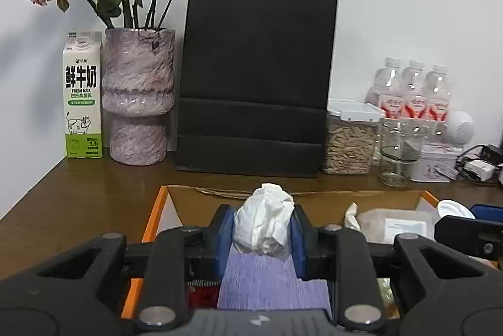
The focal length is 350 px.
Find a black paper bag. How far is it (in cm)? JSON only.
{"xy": [255, 79], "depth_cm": 58.8}
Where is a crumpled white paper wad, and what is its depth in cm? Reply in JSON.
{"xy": [264, 225], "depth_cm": 13.9}
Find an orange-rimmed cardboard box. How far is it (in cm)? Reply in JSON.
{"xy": [156, 211], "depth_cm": 32.2}
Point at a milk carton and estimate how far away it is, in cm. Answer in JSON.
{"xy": [83, 98], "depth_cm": 57.9}
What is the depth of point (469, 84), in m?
0.743
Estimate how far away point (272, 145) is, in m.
0.612
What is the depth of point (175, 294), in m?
0.066
